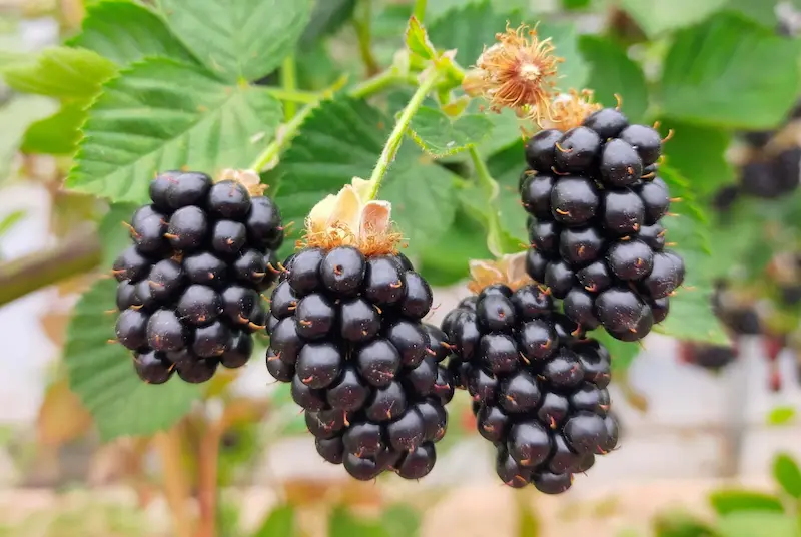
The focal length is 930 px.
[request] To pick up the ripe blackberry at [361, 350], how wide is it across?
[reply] 0.027 metres
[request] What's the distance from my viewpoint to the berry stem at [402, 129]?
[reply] 0.120 metres
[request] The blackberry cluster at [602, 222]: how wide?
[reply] 0.018 metres
